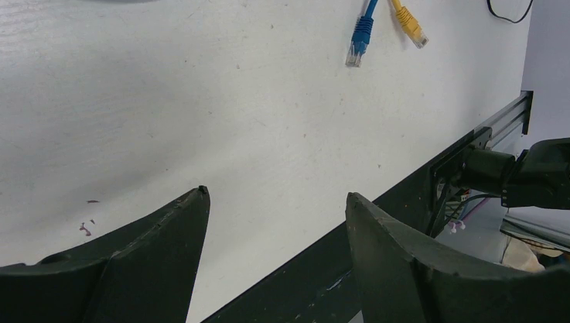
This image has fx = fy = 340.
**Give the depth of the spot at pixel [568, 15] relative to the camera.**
23 inches

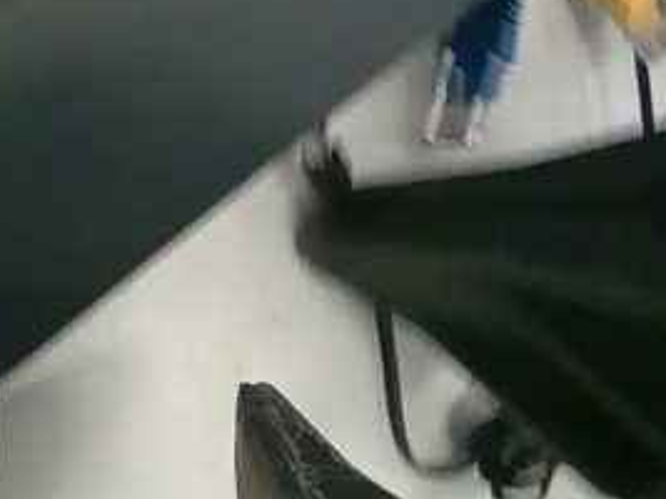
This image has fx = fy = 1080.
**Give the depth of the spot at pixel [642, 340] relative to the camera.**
8 inches

